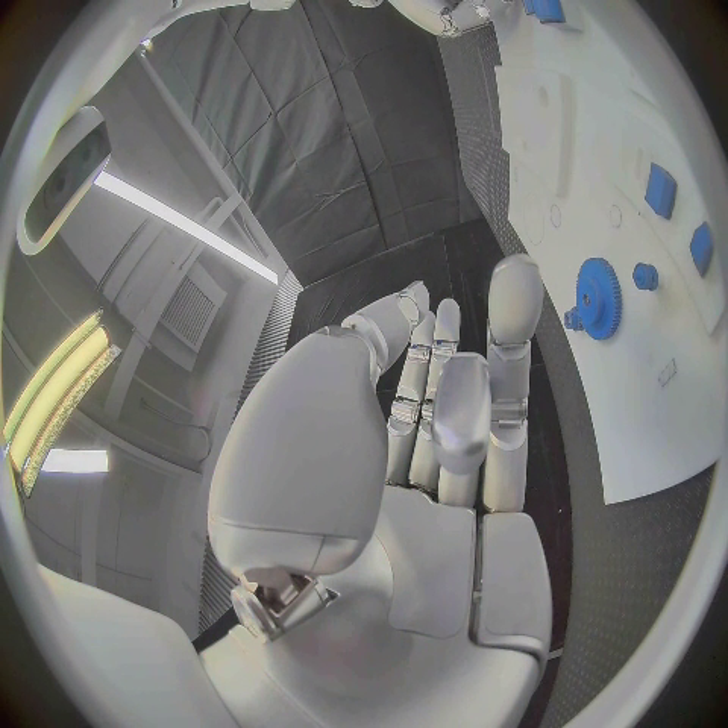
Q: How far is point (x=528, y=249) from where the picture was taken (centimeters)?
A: Roughly 23.9 centimeters from the viewpoint.
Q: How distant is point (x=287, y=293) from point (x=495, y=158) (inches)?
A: 61.9 inches or so.
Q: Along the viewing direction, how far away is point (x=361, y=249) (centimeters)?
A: 116.3 centimeters or so.
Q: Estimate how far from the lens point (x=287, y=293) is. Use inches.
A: Approximately 61.3 inches.
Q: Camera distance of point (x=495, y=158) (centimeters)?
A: It's roughly 26.9 centimeters from the lens.
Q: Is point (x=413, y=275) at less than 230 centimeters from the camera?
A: yes
